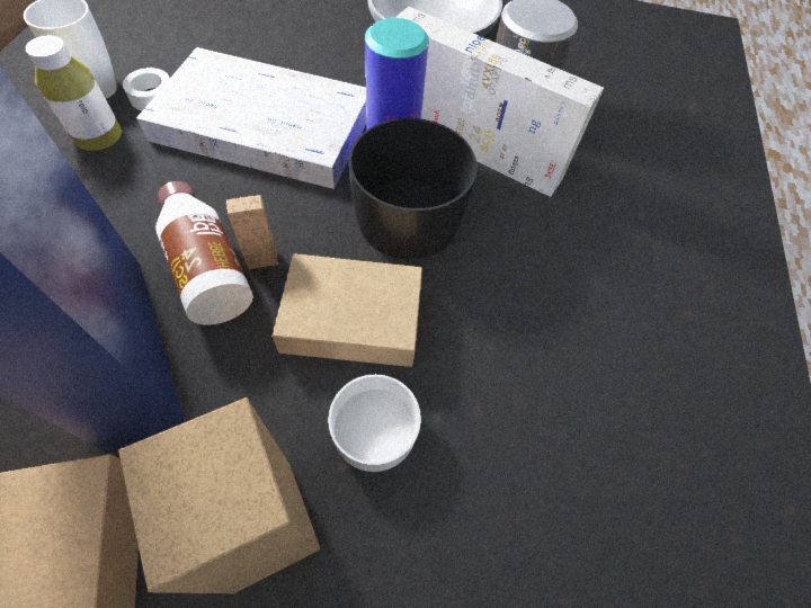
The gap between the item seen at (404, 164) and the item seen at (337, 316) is 0.025 m.
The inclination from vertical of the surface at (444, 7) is 56 degrees.
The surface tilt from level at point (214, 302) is 90 degrees.
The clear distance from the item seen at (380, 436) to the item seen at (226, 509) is 0.034 m.
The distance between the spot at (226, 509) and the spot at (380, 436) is 0.171 m.
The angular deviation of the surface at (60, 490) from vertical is 90 degrees.
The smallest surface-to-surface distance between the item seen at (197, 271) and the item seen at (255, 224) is 0.006 m.
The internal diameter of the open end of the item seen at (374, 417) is 0.062 m.
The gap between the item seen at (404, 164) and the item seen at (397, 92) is 0.005 m.
